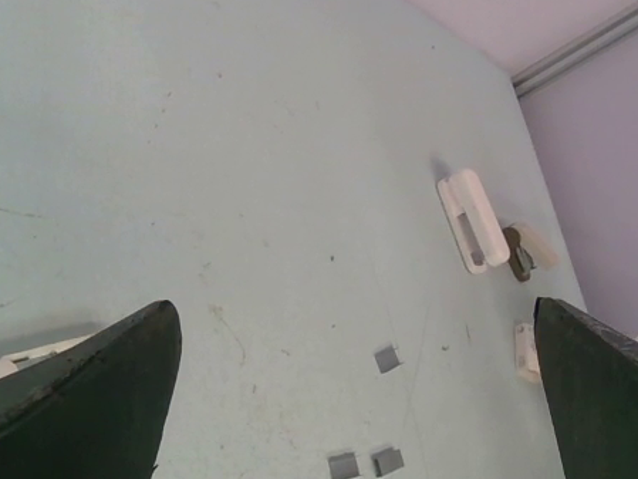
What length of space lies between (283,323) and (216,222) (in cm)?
8.0

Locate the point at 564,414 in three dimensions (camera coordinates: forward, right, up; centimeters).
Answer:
(12.4, 5.2, -3.7)

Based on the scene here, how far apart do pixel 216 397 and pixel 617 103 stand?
2.506 feet

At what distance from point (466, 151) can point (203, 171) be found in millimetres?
399

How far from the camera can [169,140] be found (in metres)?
0.404

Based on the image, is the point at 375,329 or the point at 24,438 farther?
the point at 375,329

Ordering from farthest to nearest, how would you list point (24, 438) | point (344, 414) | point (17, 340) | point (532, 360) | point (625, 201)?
point (625, 201)
point (532, 360)
point (344, 414)
point (17, 340)
point (24, 438)

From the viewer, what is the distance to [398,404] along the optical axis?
1.510ft

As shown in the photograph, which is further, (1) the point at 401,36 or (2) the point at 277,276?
(1) the point at 401,36

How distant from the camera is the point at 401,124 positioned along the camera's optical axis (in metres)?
0.629

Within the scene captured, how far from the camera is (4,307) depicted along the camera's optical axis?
0.965 feet

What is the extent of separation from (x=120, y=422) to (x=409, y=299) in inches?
16.68

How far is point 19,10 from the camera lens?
0.362 m

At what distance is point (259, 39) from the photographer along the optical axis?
514mm

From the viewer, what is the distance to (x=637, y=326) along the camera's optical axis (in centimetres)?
79.8

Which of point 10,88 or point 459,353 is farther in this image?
point 459,353

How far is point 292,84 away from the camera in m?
0.521

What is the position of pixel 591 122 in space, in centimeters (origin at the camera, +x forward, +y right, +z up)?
(88.2, 40.8, 17.4)

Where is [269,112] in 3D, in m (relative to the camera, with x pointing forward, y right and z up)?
(0.484, -0.038, 0.099)

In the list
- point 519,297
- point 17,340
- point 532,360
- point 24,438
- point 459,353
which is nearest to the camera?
point 24,438

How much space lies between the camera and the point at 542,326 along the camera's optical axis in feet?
0.462

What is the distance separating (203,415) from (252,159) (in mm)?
190

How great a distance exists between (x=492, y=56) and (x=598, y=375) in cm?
86.7
